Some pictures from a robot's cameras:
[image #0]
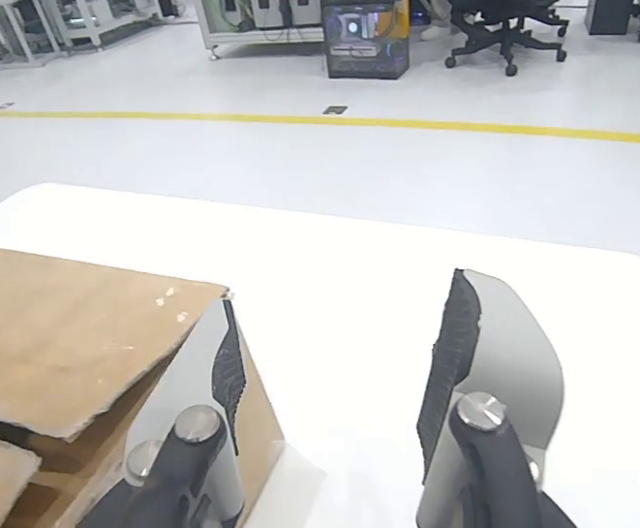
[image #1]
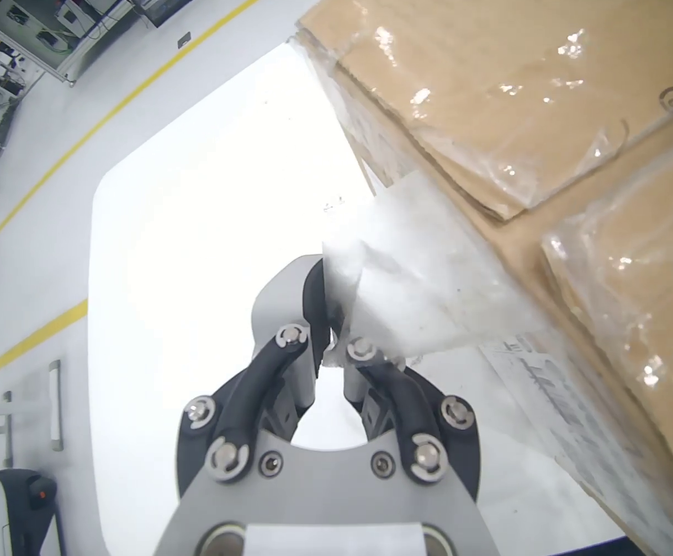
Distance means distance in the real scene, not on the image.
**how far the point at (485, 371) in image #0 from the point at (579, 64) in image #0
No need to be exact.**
3.2 m

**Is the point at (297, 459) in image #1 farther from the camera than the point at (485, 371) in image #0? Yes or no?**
No

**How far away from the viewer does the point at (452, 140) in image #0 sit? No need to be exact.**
2.1 m

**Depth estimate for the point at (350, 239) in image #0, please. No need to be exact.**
0.6 m

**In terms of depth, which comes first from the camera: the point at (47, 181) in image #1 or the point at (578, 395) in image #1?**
The point at (578, 395) in image #1

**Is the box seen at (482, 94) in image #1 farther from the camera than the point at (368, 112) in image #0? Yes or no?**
No

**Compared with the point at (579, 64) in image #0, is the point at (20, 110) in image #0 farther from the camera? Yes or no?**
Yes

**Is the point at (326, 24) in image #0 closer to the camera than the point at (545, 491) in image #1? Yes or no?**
No

